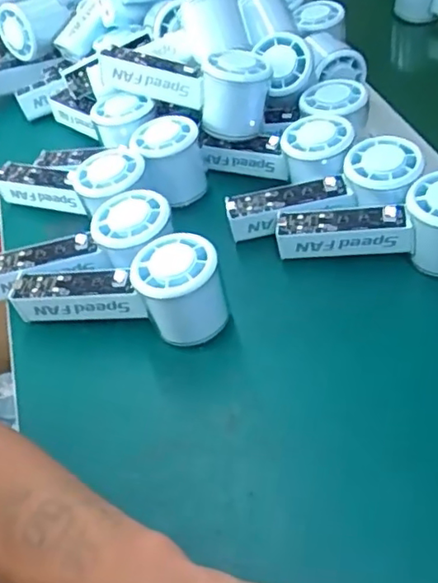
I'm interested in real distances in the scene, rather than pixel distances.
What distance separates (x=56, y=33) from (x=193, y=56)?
20.8 centimetres

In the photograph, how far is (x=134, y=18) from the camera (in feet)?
2.02

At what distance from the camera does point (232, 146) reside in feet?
1.68

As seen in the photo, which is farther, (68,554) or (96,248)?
(96,248)

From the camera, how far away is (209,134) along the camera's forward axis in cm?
51.4

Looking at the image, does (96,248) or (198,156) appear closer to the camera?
(96,248)

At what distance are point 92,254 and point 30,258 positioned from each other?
4.9 centimetres

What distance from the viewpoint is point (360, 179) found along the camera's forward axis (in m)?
0.43

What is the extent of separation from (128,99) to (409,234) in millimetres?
280

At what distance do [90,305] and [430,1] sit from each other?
0.56 m

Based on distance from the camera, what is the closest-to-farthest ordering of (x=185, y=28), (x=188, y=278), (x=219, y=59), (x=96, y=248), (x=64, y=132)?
(x=188, y=278)
(x=96, y=248)
(x=219, y=59)
(x=185, y=28)
(x=64, y=132)

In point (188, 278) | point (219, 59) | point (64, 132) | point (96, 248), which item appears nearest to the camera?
point (188, 278)

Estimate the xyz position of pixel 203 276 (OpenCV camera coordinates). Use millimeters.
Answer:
(-10, -10, 376)

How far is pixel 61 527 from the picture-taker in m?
0.27

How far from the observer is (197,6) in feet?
1.74

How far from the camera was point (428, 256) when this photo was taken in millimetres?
427

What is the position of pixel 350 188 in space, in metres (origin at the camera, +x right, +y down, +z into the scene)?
(0.099, -0.077, 0.441)

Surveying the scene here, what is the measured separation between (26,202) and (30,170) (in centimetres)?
2.8

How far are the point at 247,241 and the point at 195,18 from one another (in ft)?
0.72

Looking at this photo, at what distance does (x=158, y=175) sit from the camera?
483mm

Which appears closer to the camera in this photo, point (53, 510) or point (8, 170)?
point (53, 510)

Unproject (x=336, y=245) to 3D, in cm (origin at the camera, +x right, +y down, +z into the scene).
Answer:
(8.8, -3.4, 43.8)

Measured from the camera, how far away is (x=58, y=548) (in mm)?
260
